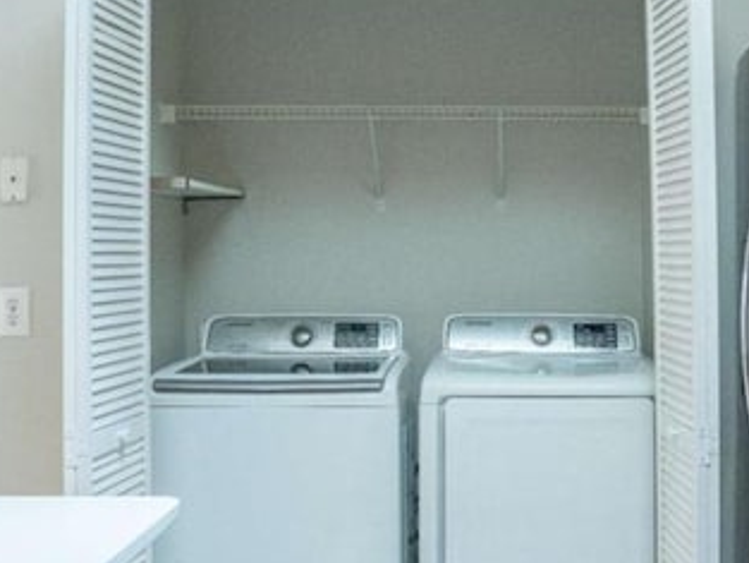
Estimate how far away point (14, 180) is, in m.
2.74
